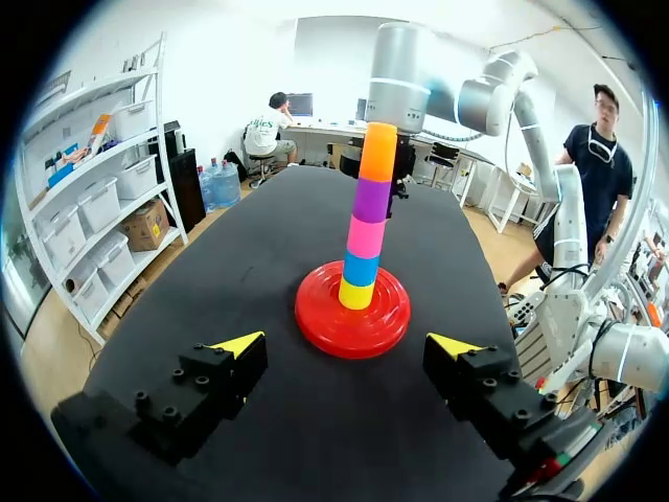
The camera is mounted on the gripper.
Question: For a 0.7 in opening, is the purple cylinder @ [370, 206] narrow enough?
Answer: No.

